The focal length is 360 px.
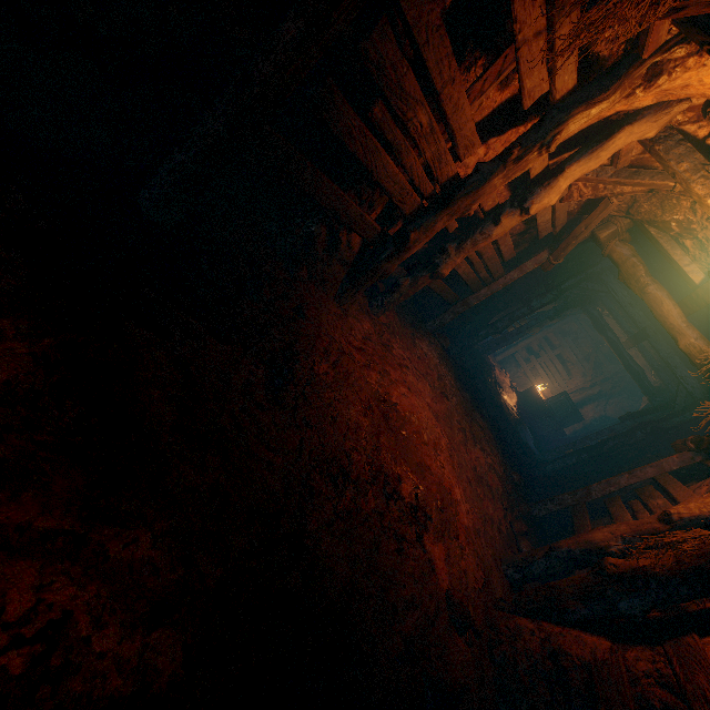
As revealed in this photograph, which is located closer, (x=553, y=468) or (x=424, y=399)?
(x=424, y=399)

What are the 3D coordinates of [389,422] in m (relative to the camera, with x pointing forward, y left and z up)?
(4.16, -0.41, -0.79)

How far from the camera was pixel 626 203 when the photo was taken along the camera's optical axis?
19.2 ft

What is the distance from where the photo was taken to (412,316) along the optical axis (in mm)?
7957

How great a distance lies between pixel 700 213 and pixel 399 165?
15.5 feet

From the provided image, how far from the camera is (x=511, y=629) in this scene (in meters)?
3.20

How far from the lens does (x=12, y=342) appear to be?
4.42 feet

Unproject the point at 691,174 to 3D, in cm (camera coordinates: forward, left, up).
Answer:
(420, -398, 213)

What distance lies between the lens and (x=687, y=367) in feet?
30.1

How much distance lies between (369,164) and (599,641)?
4524 millimetres

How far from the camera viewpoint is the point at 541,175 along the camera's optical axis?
478 cm

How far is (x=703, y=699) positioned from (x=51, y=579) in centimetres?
347

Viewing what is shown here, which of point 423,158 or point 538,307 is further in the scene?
point 538,307

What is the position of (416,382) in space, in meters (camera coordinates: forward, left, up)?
(5.77, -1.00, -0.44)

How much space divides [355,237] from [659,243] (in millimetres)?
5217

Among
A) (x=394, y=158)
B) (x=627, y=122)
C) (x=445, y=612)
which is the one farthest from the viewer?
(x=627, y=122)

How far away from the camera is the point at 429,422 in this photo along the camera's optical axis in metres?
4.73

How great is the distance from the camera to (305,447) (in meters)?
2.73

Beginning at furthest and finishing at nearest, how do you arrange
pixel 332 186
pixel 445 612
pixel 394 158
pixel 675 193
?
pixel 675 193, pixel 394 158, pixel 332 186, pixel 445 612

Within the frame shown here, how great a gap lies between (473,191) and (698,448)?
17.9 feet

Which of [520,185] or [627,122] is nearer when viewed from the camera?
[627,122]

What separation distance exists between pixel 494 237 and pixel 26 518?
17.6ft

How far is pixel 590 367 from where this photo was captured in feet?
53.4
